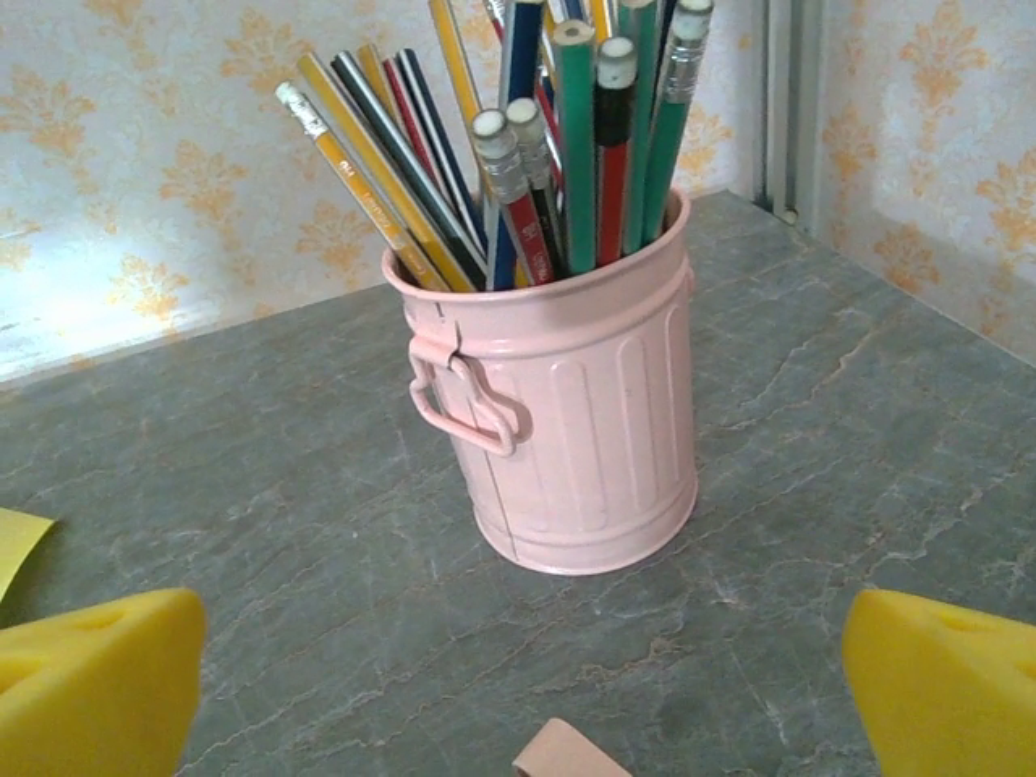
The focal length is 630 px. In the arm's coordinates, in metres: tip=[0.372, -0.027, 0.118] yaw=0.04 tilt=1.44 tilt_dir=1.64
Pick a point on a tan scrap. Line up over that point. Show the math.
Tan scrap: at (557, 751)
Going straight down, the gripper lands: below the image
Offset right in the image ≈ -0.009 m
Offset up in the image ≈ 0.021 m
Image right, in the arm's axes = (cos(yaw), sin(yaw)) = (cos(0.04), sin(0.04)) = (0.999, 0.040)
Image up, in the arm's axes = (-sin(yaw), cos(yaw)) = (-0.040, 0.999)
Move = offset right × image right + offset up × image up = -0.009 × (0.999, 0.040) + 0.021 × (-0.040, 0.999) = (-0.010, 0.021) m
Goal = tip + move = (0.372, -0.027) + (-0.010, 0.021) = (0.362, -0.006) m
Length of the move = √((-0.010)² + 0.021²) = 0.023 m
Lined up before the move (within 0.02 m)? 0.023 ≥ 0.02, so no
